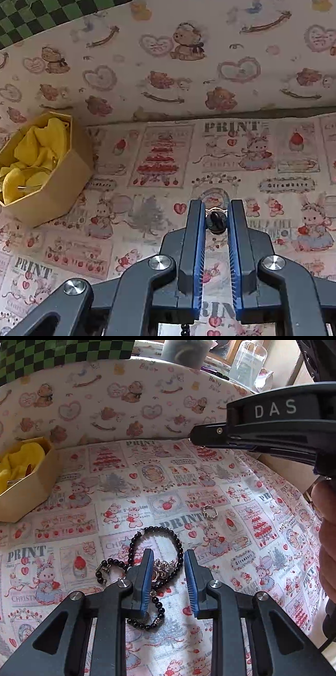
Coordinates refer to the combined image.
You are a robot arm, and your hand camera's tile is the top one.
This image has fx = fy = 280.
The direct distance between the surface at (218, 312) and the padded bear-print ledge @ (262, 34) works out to 0.206 m.
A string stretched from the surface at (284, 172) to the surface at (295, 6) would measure 0.131 m.
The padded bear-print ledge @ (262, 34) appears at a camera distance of 0.185 m.
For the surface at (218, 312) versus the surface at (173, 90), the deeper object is the surface at (173, 90).
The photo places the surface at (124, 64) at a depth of 0.237 m.
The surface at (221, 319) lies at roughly 0.171 m from the camera.
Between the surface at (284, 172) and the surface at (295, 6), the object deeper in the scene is the surface at (284, 172).
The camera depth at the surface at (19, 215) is 0.246 m.
